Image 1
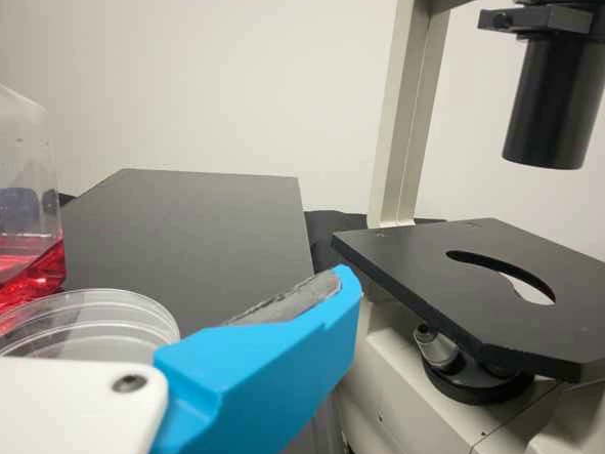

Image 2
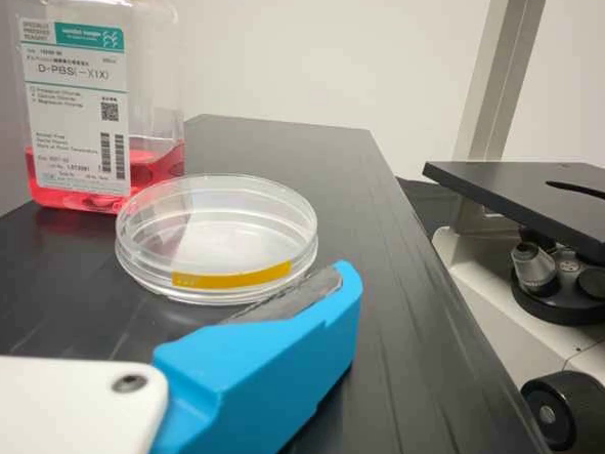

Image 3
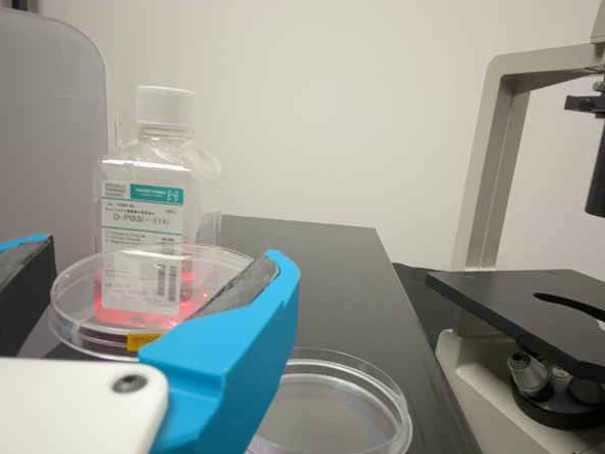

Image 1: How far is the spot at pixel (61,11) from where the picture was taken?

From the lens, the spot at pixel (61,11) is about 948 mm away.

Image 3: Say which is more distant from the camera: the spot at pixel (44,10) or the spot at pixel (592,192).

Between the spot at pixel (592,192) and the spot at pixel (44,10), the one that lies farther from the camera is the spot at pixel (44,10).

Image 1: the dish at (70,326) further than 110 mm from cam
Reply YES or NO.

YES

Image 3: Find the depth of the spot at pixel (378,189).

Looking through the camera, the spot at pixel (378,189) is about 1114 mm away.

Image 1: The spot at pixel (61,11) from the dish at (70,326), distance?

The segment joining the spot at pixel (61,11) and the dish at (70,326) has a length of 969 mm.

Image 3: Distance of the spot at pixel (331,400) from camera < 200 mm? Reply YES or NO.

NO

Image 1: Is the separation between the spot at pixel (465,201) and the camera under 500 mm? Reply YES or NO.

NO

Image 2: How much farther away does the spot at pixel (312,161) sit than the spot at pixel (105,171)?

From the camera, the spot at pixel (312,161) is more distant than the spot at pixel (105,171) by 185 mm.

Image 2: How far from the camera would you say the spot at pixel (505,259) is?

The spot at pixel (505,259) lies at roughly 393 mm from the camera.

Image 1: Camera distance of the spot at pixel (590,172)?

The spot at pixel (590,172) lies at roughly 1073 mm from the camera.

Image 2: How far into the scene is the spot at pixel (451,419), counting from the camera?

The camera depth at the spot at pixel (451,419) is 141 mm.

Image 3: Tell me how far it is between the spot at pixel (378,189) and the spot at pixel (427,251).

In the real scene, the spot at pixel (378,189) and the spot at pixel (427,251) are separated by 202 mm, point to point.

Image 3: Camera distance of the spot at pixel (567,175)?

From where the picture was taken, the spot at pixel (567,175) is about 1070 mm away.

